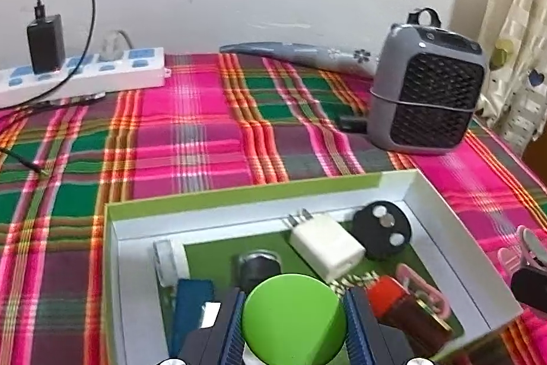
Against the round green cap @ (293, 325), in depth from the camera, the white charger is farther.
In the photo, the round green cap @ (293, 325) appears, relative to the open green-edged box @ (441, 215), more to the left.
Since the black key fob won't move, the round green cap @ (293, 325) must go to the right in the image to meet it.
The answer for where the round green cap @ (293, 325) is vertically in the image relative to the black key fob is down.
For the white charger to get to the open green-edged box @ (441, 215), it must be dragged across the image to the right.
The open green-edged box @ (441, 215) is the target; the vertical direction the round green cap @ (293, 325) needs to travel in the image is up.
Pushing the round green cap @ (293, 325) to the open green-edged box @ (441, 215) moves it, in depth from the camera, farther
